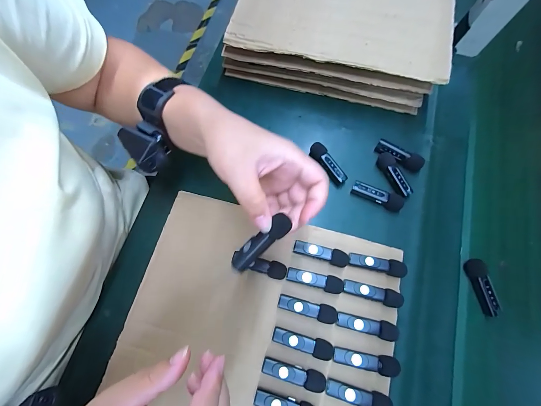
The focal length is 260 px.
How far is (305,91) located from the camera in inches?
15.49

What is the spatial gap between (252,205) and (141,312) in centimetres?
20.1

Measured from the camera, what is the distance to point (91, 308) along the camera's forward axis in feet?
0.963

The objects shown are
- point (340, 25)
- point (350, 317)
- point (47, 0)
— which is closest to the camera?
point (47, 0)

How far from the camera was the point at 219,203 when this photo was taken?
1.113 ft

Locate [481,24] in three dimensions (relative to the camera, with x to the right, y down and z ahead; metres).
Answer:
(0.296, -0.250, 0.359)

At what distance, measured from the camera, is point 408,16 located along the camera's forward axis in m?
0.353

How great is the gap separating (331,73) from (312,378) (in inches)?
14.79

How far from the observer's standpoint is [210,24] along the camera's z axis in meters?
1.432

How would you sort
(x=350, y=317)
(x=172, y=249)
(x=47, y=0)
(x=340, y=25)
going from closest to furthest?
(x=47, y=0) < (x=350, y=317) < (x=172, y=249) < (x=340, y=25)

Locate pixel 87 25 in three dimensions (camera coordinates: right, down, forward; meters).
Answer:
(-0.163, -0.158, 0.229)

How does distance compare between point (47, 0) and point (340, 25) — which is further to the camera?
point (340, 25)

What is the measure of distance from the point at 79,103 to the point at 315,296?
356 millimetres

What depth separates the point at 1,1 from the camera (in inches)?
6.69

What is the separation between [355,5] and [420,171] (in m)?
0.249

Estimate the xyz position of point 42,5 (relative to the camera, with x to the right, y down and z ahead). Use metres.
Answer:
(-0.176, -0.152, 0.197)

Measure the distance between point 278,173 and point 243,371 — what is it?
0.701 feet

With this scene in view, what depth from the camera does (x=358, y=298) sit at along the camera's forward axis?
0.983ft

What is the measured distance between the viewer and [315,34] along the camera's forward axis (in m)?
0.346

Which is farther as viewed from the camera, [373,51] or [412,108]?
[412,108]

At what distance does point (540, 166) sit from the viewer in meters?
0.573

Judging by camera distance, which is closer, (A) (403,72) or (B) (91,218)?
(B) (91,218)

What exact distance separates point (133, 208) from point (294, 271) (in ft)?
0.813
